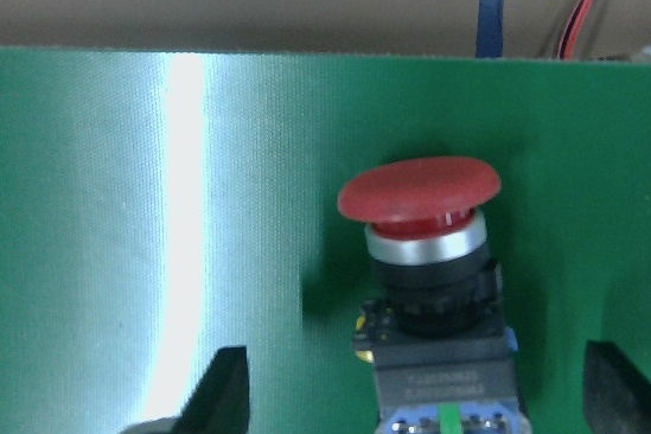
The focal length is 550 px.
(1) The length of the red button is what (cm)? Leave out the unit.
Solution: 4.2
